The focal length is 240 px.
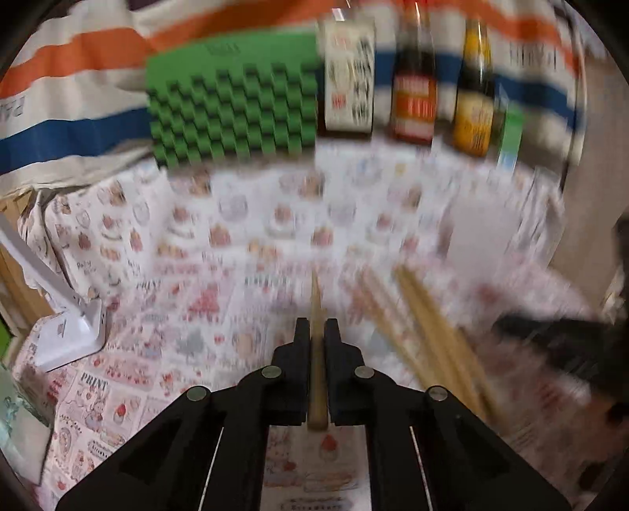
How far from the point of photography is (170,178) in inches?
9.19

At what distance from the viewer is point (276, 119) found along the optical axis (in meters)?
0.201

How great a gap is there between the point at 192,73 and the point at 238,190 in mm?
146

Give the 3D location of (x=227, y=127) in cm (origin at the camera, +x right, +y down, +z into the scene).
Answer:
(-8.3, -13.1, 19.8)

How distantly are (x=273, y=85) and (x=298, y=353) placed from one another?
0.724 ft

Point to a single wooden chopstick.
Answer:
(317, 354)

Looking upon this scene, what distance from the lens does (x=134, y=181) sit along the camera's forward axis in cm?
22.7

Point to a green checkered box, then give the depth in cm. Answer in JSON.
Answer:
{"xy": [236, 102], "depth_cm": 18.3}

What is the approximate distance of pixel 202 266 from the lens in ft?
0.987

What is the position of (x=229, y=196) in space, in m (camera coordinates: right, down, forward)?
(-0.097, -0.076, 0.261)

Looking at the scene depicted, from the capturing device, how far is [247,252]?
12.22 inches

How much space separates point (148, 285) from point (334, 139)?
1.032ft

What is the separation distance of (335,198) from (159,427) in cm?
27.6

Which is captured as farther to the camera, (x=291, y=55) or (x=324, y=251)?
(x=324, y=251)

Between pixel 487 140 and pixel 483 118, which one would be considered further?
pixel 487 140

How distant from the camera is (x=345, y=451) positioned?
0.127 metres

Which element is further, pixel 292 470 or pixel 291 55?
pixel 291 55

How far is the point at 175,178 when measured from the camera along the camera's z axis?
0.235m

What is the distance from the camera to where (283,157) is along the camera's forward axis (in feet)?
0.801
